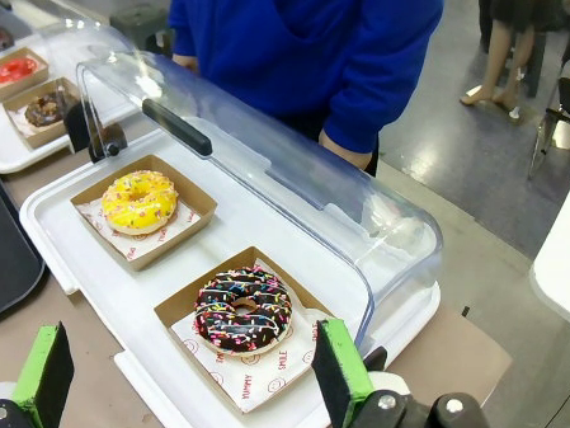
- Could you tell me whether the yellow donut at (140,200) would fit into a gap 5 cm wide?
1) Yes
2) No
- 2
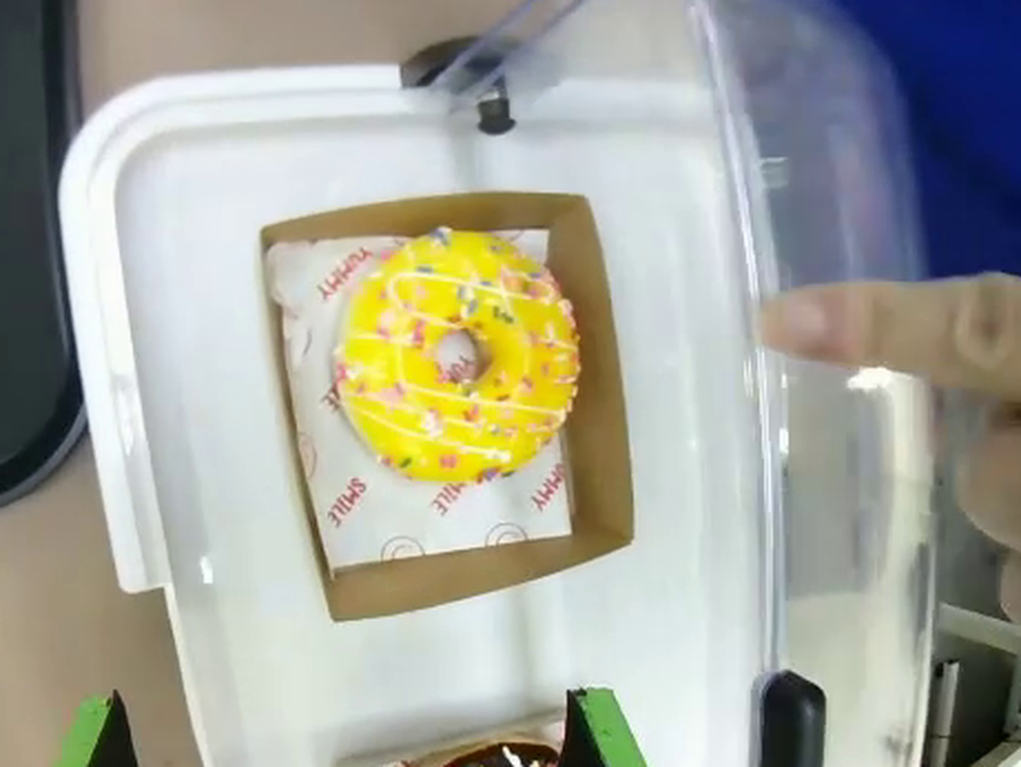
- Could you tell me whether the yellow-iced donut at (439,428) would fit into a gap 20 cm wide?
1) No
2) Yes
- 2
